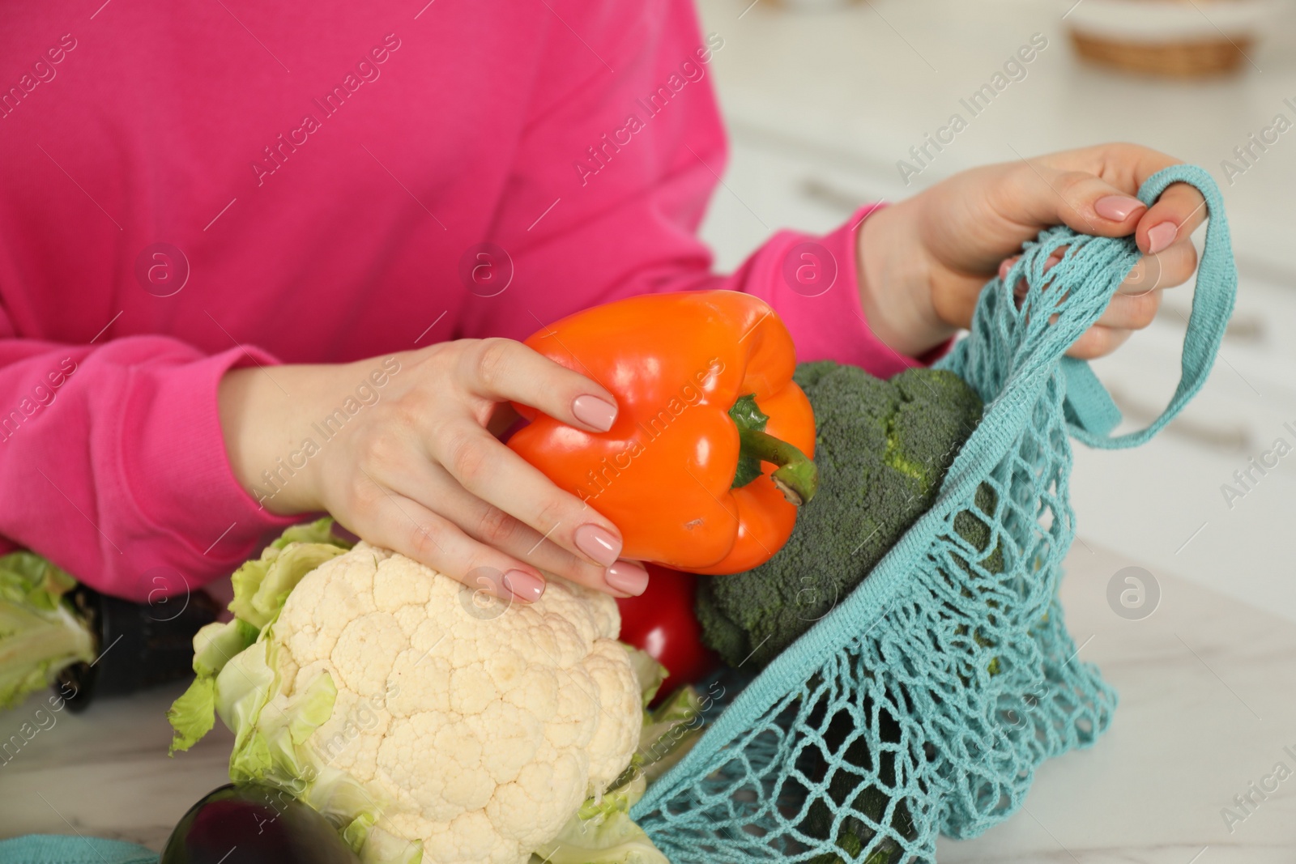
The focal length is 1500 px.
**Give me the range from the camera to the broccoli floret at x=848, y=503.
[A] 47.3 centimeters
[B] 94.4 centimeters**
A

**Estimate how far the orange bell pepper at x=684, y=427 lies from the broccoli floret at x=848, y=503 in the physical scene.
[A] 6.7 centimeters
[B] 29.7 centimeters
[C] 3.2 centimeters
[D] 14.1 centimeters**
A

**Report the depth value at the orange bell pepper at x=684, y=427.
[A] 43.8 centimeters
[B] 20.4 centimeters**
A

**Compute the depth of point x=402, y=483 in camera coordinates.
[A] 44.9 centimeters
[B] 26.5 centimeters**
A

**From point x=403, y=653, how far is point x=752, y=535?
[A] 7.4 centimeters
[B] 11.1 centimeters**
B

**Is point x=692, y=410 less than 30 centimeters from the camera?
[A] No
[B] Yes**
A

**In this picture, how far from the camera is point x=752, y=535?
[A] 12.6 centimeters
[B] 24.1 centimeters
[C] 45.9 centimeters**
C

